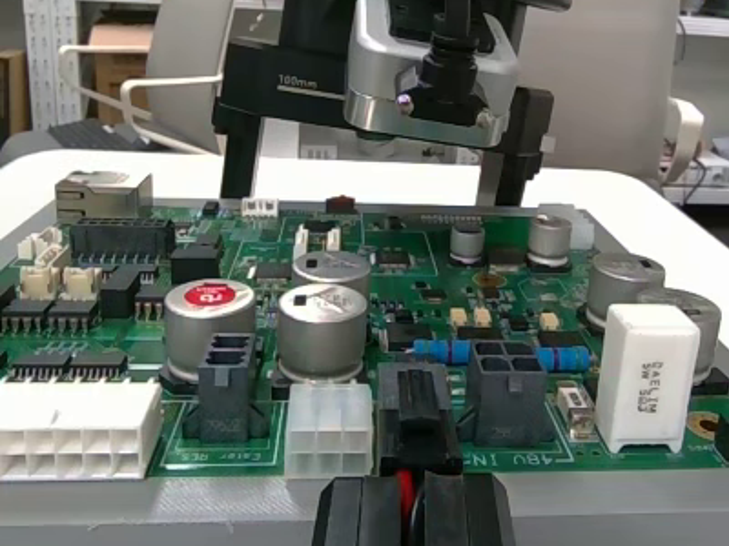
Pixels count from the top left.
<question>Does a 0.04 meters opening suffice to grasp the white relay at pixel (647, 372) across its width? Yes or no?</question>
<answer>yes</answer>
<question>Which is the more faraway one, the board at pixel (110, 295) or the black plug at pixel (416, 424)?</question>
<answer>board</answer>
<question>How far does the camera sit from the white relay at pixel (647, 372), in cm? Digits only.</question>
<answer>13.0</answer>
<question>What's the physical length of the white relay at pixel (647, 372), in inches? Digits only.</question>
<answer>1.0</answer>
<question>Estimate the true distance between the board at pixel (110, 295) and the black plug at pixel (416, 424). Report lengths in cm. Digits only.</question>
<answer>9.6</answer>
